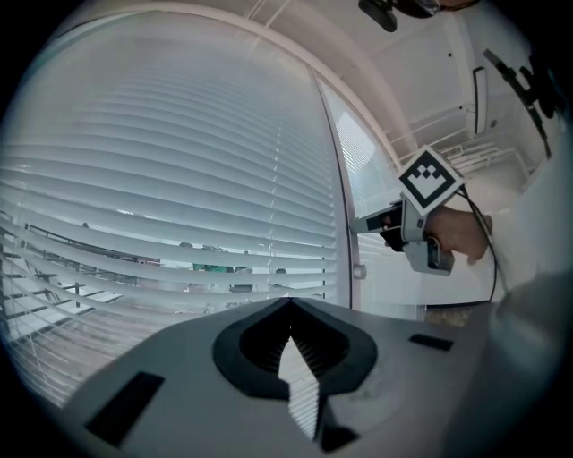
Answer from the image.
(1) Relative to the camera, is the surface at (274, 171) farther off than the surface at (277, 284)?
Solution: yes
(2) Relative to the camera, is the surface at (380, 118) farther off than the surface at (349, 215)?
Solution: yes
(3) Relative to the camera, is the surface at (175, 297) farther off than the surface at (349, 205)?
Solution: no
(4) how far is it the surface at (349, 215) to the surface at (349, 205)
Round it. Spell it out.
Solution: one inch
